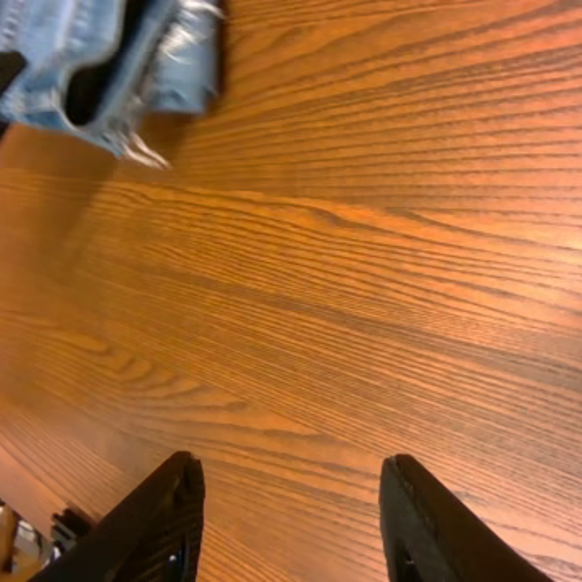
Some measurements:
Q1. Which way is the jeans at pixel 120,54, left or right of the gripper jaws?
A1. Left!

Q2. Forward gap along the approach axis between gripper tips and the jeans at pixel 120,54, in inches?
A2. 13.9 inches forward.

